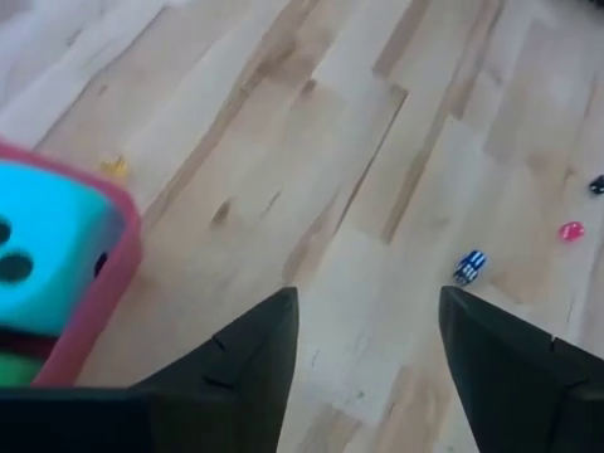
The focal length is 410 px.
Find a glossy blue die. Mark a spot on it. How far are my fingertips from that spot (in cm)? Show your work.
Where the fingertips would meet: pixel (373, 301), depth ≈ 11.0 cm
Glossy blue die: pixel (25, 230), depth ≈ 20.1 cm
Ahead = object depth - fingertip depth = 20.1 - 11.0 = 9.1 cm
Right of the fingertips ≈ -16.4 cm
Down from the fingertips ≈ -1.9 cm
Straight-line distance = √(ahead² + right² + down²) = √(9.1² + (-16.4)² + (-1.9)²) = 18.9 cm
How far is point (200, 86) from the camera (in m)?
0.35
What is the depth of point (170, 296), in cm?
28.3
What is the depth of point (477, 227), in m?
0.36
